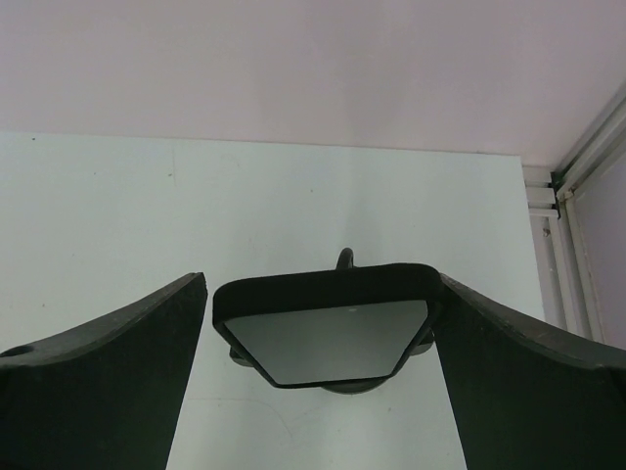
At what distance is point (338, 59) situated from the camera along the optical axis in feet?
1.184

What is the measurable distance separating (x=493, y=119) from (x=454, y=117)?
0.136ft

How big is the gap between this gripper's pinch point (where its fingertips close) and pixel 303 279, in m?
0.038

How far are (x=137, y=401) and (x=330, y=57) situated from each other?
0.344 m

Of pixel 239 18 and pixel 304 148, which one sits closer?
pixel 239 18

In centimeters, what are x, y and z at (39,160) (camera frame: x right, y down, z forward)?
(-36.5, -10.3, 49.7)

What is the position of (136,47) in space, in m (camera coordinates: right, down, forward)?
(-0.179, -0.189, 0.374)

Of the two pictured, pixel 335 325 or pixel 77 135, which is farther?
pixel 77 135

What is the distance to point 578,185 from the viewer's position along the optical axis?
431mm

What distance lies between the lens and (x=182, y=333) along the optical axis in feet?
0.404

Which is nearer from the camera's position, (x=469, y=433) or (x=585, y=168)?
(x=469, y=433)

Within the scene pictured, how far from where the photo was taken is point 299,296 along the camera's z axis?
11.1 centimetres

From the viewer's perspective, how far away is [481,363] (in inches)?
3.86

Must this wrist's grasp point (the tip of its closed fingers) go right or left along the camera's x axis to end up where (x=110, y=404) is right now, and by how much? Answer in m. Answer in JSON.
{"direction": "left", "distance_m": 0.043}

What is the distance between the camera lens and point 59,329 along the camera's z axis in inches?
15.39

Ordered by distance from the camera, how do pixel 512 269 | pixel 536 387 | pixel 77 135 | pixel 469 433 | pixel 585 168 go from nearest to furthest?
pixel 536 387, pixel 469 433, pixel 512 269, pixel 585 168, pixel 77 135

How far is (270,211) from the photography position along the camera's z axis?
1.440ft

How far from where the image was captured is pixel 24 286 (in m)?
0.416

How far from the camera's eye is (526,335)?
0.084 m

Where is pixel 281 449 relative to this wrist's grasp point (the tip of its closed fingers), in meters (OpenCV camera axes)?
(-0.030, 0.166, 0.179)

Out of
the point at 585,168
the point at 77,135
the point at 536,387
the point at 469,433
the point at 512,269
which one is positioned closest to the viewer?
the point at 536,387

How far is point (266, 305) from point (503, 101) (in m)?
0.371

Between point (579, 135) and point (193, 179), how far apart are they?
1.444 feet

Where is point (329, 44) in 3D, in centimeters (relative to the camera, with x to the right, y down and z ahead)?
(1.1, -17.7, 34.8)

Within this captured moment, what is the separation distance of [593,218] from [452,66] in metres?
0.231

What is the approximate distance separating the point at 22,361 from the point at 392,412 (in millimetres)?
323

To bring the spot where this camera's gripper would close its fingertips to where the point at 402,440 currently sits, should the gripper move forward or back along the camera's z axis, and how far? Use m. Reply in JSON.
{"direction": "forward", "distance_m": 0.176}
